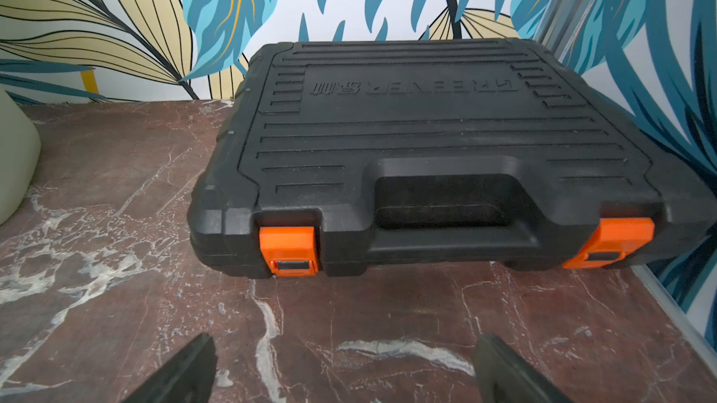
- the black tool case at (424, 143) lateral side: right
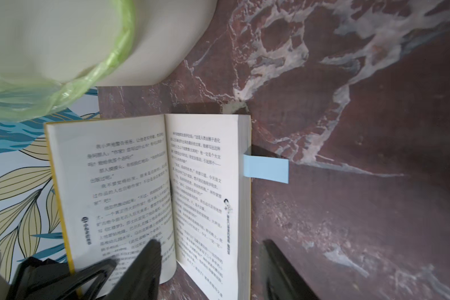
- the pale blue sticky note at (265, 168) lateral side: right
